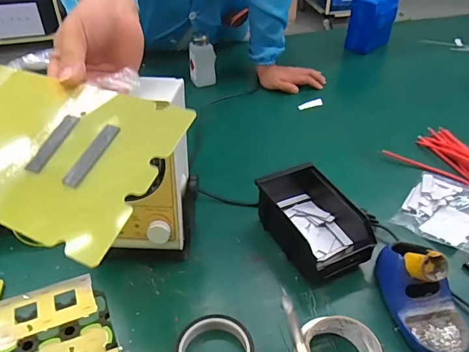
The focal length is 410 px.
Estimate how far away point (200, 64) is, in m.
0.97
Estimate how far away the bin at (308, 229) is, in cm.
62.0
